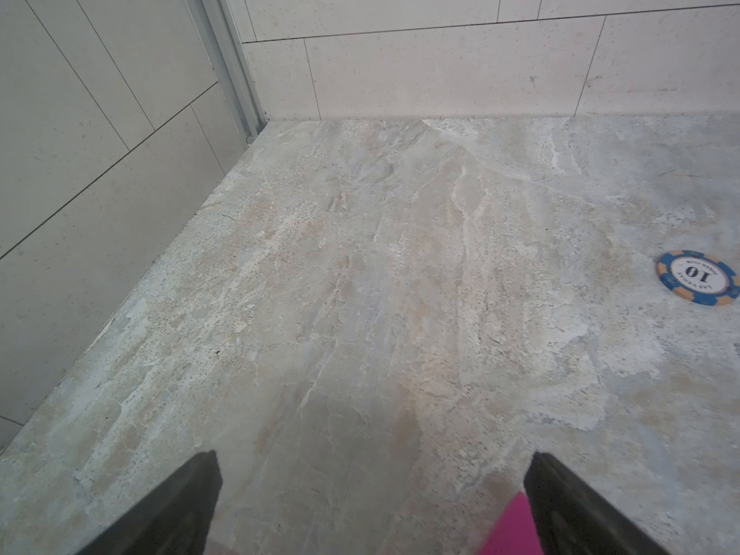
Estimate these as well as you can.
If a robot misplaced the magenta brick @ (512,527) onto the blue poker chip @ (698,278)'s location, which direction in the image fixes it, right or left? left
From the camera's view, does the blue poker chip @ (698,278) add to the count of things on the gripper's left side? no
